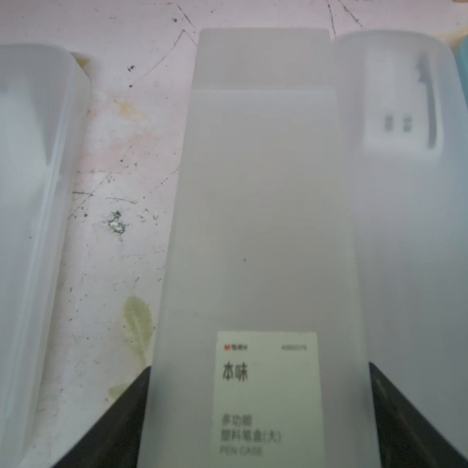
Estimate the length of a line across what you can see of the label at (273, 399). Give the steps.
True size ~ 3.1 cm
Opposite edges: (213, 399), (321, 399)
Size in pixels = 321 - 213 = 108 px
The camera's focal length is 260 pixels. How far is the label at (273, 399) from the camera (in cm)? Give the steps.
Depth = focal length * true size / size in pixels = 260 * 3.1 / 108 = 7.5 cm
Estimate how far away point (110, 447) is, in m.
0.065
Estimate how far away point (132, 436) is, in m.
0.074
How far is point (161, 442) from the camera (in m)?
0.073
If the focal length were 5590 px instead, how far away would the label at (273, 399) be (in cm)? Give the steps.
Depth = focal length * true size / size in pixels = 5590 * 3.1 / 108 = 160.5 cm
